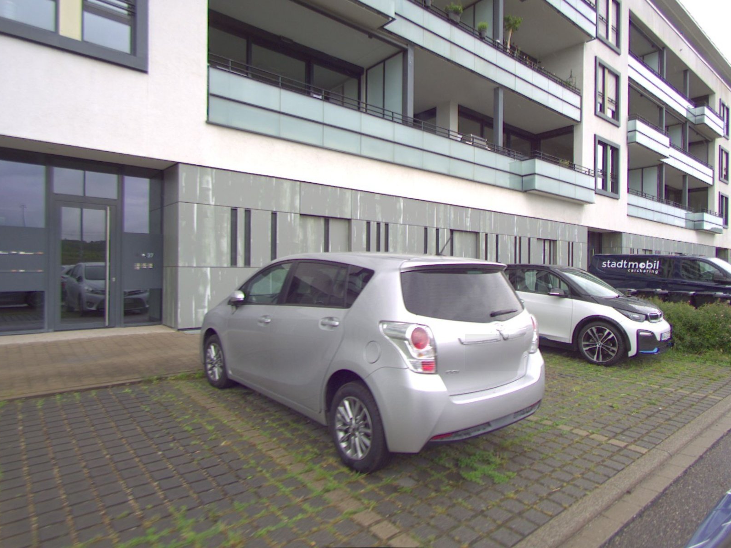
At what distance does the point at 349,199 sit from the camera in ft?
38.5

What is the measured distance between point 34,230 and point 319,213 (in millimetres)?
5678

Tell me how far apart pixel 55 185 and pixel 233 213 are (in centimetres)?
325

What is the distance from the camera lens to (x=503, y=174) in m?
16.2

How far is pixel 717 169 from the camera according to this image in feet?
110

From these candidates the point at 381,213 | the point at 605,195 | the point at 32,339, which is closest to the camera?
the point at 32,339

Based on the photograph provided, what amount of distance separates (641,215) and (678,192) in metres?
15.8

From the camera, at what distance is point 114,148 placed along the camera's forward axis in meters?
8.35

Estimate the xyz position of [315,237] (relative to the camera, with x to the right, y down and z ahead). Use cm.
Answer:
(-124, -88, 1130)

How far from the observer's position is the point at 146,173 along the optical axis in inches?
395

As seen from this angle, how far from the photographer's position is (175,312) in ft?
30.5

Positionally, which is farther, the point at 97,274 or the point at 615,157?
the point at 615,157

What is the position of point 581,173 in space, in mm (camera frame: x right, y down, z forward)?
(9027, -4033, 18650)

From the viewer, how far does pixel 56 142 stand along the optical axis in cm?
781

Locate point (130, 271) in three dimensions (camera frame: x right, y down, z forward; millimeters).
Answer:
(-4860, -59, 9525)

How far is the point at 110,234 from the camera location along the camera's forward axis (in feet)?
30.4

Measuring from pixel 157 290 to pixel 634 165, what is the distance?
29.3 metres

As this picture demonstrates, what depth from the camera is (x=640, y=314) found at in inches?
275

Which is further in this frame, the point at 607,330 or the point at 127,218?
the point at 127,218

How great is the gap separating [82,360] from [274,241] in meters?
4.62

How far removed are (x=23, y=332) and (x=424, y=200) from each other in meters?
9.98

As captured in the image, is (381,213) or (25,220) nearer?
(25,220)

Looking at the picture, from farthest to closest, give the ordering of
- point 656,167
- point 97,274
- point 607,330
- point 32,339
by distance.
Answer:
1. point 656,167
2. point 97,274
3. point 32,339
4. point 607,330
